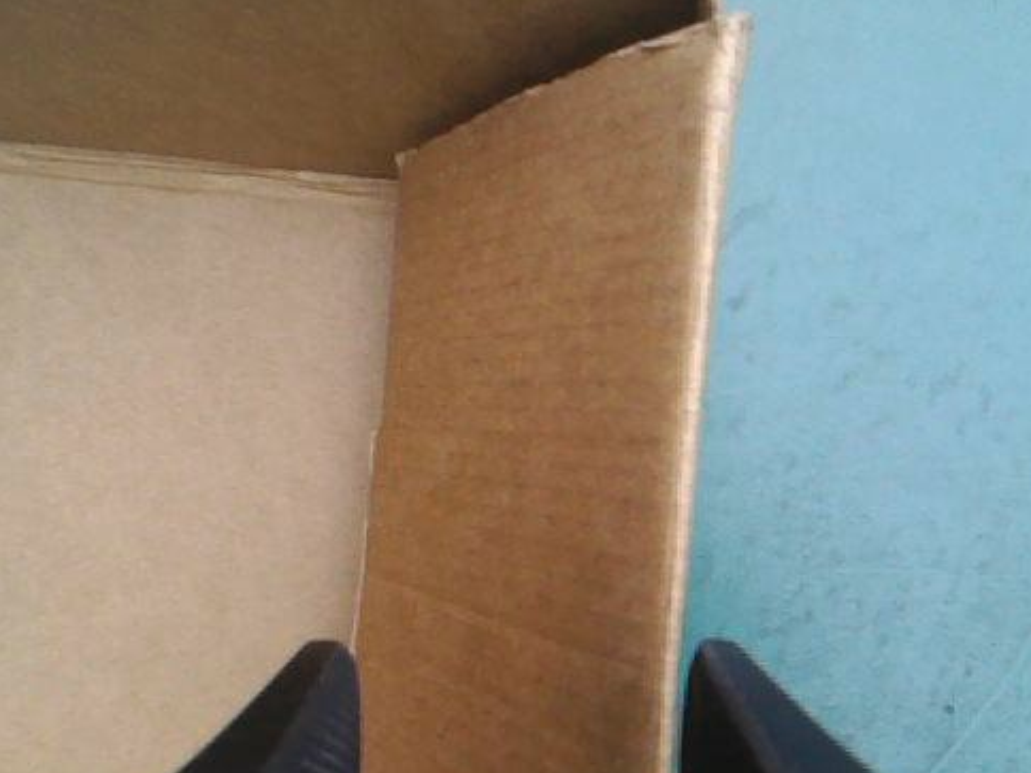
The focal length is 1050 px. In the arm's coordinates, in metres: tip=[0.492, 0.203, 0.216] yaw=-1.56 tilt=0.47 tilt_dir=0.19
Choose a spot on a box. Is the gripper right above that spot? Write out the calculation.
Box: pixel (265, 320)
Spot straight below the gripper: (533, 675)
Error right in the picture ≈ -0.072 m
Error up in the picture ≈ 0.074 m
Picture right, in the arm's axes = (cos(yaw), sin(yaw)) = (cos(-1.56), sin(-1.56)) = (0.011, -1.000)
Picture up, in the arm's axes = (-sin(yaw), cos(yaw)) = (1.000, 0.011)
Move = error right × picture right + error up × picture up = -0.072 × (0.011, -1.000) + 0.074 × (1.000, 0.011) = (0.073, 0.073) m
Target = tip + move = (0.492, 0.203) + (0.073, 0.073) = (0.565, 0.276) m
Length of the move = √(0.073² + 0.073²) = 0.103 m
Lined up (within 0.02 m)? 0.103 ≥ 0.02, so no
